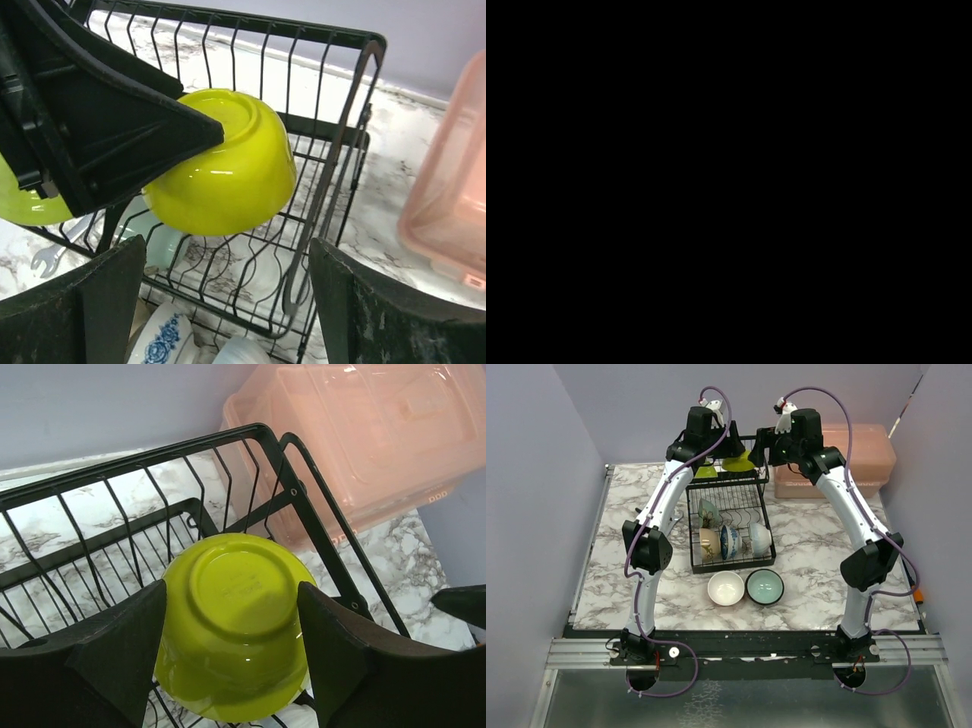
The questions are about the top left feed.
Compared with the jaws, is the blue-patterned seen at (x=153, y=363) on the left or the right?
Left

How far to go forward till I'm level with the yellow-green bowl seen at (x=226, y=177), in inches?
Approx. 2.2 inches

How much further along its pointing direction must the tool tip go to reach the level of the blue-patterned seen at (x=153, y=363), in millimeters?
Approx. 13 millimeters

